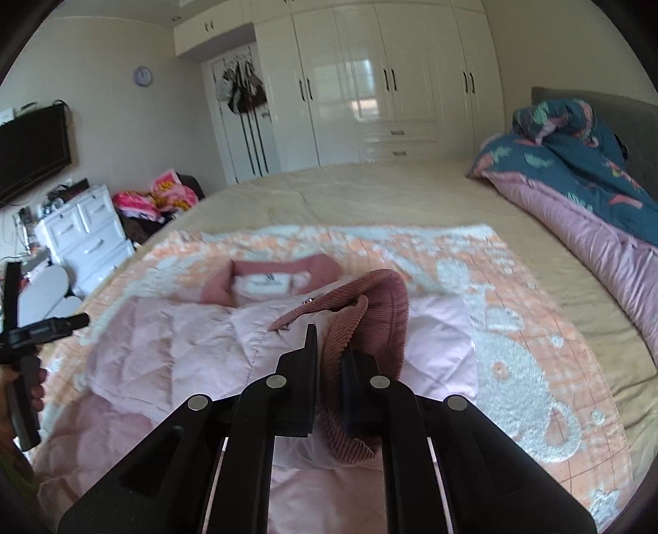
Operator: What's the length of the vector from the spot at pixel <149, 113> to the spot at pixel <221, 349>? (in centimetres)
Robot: 264.6 centimetres
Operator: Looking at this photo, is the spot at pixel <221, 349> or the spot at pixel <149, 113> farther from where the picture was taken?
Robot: The spot at pixel <149, 113>
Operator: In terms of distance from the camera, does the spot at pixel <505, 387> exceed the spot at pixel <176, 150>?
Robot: No
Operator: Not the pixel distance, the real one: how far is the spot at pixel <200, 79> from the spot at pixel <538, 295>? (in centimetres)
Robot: 373.3 centimetres
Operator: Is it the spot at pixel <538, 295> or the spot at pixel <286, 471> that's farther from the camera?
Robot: The spot at pixel <538, 295>
